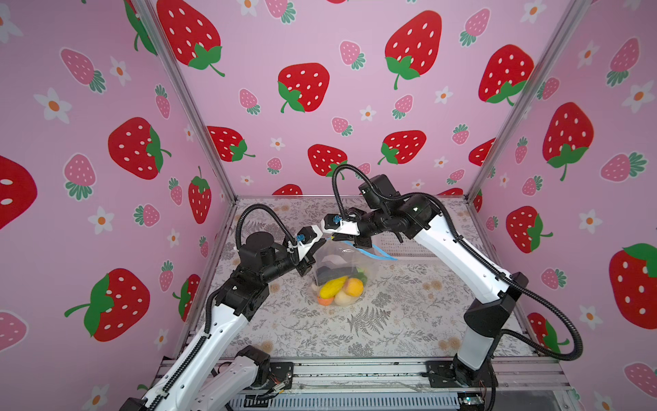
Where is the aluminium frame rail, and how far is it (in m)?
(318, 386), 0.743 m
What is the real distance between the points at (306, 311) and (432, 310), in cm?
44.8
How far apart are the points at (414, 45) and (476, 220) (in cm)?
81.4
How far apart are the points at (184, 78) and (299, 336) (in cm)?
95.1
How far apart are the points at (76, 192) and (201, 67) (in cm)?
54.5
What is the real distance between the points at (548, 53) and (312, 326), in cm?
115.7
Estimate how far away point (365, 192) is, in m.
0.558
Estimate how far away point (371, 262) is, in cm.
100.9
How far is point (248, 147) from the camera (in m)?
1.068
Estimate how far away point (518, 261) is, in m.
0.943
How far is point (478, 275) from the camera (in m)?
0.455
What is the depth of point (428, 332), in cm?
84.2
